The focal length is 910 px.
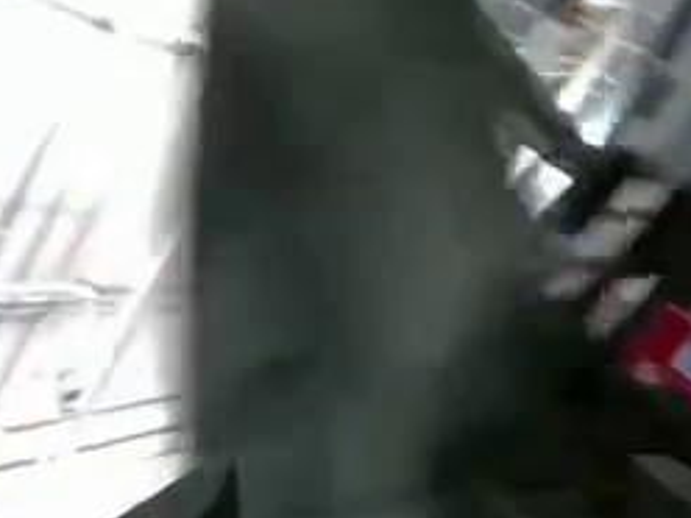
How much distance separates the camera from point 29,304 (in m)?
3.001

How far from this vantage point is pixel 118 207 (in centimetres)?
311.0

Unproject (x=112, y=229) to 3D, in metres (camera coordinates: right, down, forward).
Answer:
(-0.810, -0.096, 3.149)

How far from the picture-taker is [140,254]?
3.369 metres

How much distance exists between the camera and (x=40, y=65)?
249.1 centimetres

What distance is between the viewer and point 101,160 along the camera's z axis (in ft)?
9.588

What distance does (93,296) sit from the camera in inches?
127.38

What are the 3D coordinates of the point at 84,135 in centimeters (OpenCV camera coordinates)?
(-79.6, -37.3, 278.6)

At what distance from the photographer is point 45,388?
3.338 metres

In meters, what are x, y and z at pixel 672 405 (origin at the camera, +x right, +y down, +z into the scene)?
(0.121, 0.054, 0.329)

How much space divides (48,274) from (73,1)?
0.955 metres

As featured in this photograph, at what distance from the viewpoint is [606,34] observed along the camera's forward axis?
4571 mm

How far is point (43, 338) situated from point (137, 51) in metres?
1.072

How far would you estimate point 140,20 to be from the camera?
2.701 metres
